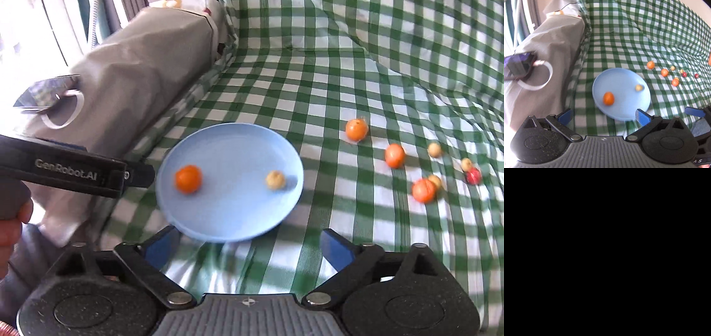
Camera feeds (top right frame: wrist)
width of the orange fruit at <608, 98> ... 35 mm
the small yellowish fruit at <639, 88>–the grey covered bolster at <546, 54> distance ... 298 mm
